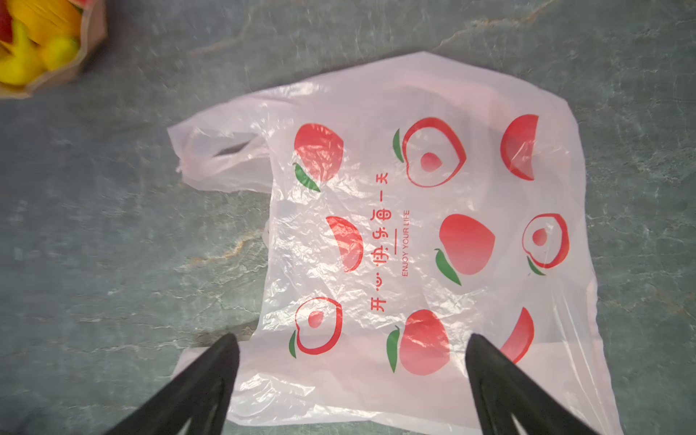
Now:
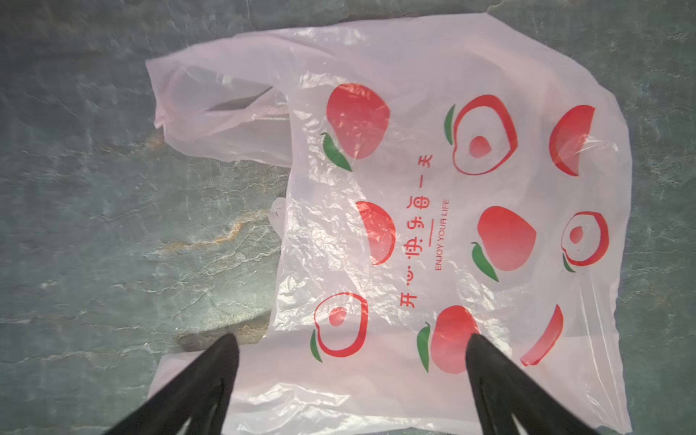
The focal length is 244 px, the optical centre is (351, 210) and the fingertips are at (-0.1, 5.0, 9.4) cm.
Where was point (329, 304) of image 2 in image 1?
[307, 308]
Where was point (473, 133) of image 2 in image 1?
[422, 151]
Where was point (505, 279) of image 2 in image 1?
[467, 283]
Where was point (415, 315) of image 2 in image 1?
[385, 318]
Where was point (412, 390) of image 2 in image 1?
[374, 387]
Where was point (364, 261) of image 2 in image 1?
[337, 268]
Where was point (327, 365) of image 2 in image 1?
[299, 361]
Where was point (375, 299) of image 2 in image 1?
[348, 304]
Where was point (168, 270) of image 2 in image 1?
[191, 280]
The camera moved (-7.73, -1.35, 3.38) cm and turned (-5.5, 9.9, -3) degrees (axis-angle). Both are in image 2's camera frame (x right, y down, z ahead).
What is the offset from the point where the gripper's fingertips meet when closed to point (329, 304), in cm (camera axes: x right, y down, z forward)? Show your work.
Same point in image 1: (307, 308)
Lens distortion: small
Without the rotation = (307, 308) rotated by (5.5, -9.9, 3) degrees = (259, 282)
Disparity in x = 259 - 329 = -70 px
Pixels from centre = 259 - 351 = -92 px
Depth = (focal length · move right - pixels from centre · move ahead) / disparity = (244 · (-7.73) - (-92) · 3.38) / (-70) = (-1886.12 - (-310.96)) / (-70) = -1575.16 / (-70) = 22.5 cm
Right of the camera ≈ -2.0 cm
Down from the camera ≈ 8.2 cm
Offset = (right, down, depth) - fingertips = (-2.0, 8.2, 22.5) - (-0.1, 5.0, 9.4) = (-1.9, 3.2, 13.1) cm
Between the fingers? no
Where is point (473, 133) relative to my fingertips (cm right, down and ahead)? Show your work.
Same point in image 1: (422, 151)
Lens distortion: small
Without the rotation = (422, 151) rotated by (5.5, -9.9, 3) degrees = (383, 131)
Disparity in x = 383 - 473 = -90 px
Pixels from centre = 383 - 351 = 32 px
Depth = (focal length · move right - pixels from centre · move ahead) / disparity = (244 · (-7.73) - 32 · 3.38) / (-90) = (-1886.12 - 108.16) / (-90) = -1994.28 / (-90) = 22.2 cm
Right of the camera ≈ 11.2 cm
Down from the camera ≈ -6.6 cm
Offset = (right, down, depth) - fingertips = (11.2, -6.6, 22.2) - (-0.1, 5.0, 9.4) = (11.3, -11.6, 12.8) cm
Between the fingers? no
